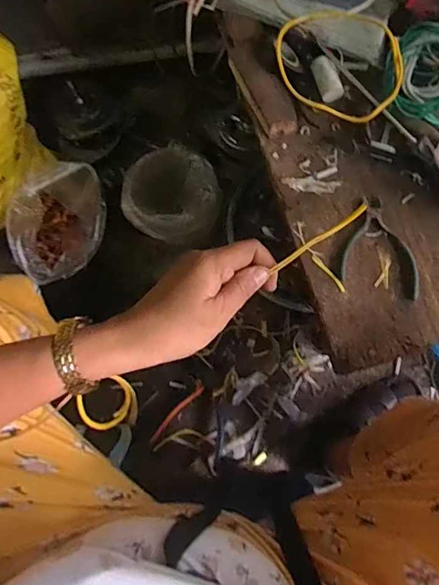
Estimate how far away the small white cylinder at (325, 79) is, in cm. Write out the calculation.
Endpoints: (318, 56), (334, 102)
Actual span ≈ 6.5 cm
Span in pixels = sqrt((334 - 318)^2 + (102 - 56)^2) = 49 px
Focal length ≈ 440 px
Depth = focal length * actual span / span in pixels = 440 * 6.5 / 49 = 58.4 cm
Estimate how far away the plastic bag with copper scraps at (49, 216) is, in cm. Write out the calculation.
Endpoints: (59, 162), (59, 281)
Actual span ≈ 19.6 cm
Span in pixels = 281 - 162 = 119 px
Depth = focal length * actual span / span in pixels = 440 * 19.6 / 119 = 72.5 cm
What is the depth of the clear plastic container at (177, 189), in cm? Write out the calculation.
Endpoints: (172, 144), (172, 245)
Actual span ≈ 16.8 cm
Span in pixels = 245 - 144 = 101 px
Depth = focal length * actual span / span in pixels = 440 * 16.8 / 101 = 73.2 cm
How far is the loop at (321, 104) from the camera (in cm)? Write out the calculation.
Endpoints: (277, 67), (404, 67)
Actual span ≈ 15.7 cm
Span in pixels = 404 - 277 = 127 px
Depth = focal length * actual span / span in pixels = 440 * 15.7 / 127 = 54.4 cm
